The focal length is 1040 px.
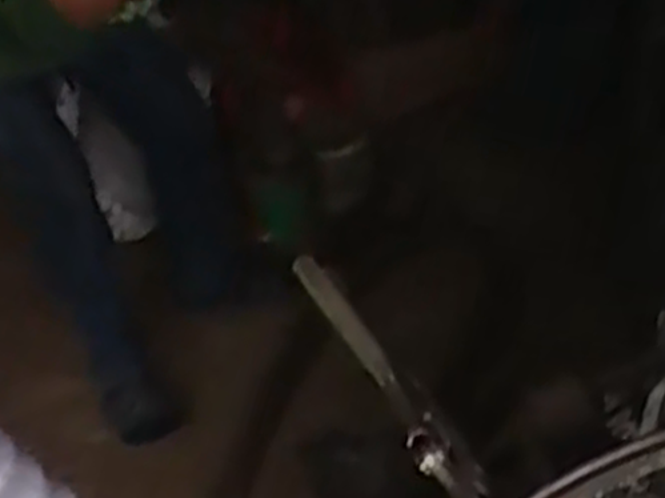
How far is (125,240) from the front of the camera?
2155 mm

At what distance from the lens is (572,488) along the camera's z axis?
0.395m

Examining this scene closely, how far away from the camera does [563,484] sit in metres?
0.395

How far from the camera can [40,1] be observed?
4.369 feet

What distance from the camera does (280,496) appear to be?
0.769 meters

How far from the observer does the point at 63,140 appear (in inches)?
64.35

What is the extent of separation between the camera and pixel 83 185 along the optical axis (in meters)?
1.712

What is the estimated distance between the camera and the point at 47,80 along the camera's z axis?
1.595m

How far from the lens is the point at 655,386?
20.22 inches
